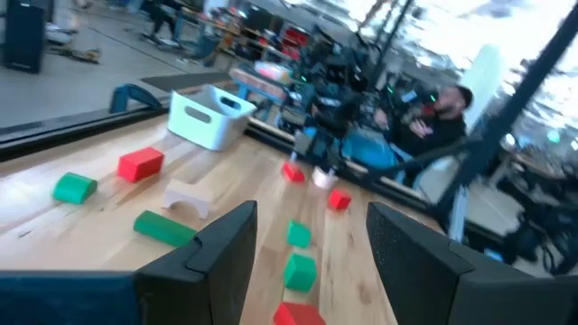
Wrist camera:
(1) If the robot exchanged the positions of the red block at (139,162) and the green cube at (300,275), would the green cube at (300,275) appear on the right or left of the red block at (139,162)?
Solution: left
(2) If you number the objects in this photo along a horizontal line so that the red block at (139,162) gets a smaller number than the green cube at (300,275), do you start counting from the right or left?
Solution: left
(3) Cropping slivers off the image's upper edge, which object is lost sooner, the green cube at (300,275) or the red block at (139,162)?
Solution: the red block
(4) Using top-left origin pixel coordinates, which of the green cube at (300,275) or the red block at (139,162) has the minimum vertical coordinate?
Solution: the red block
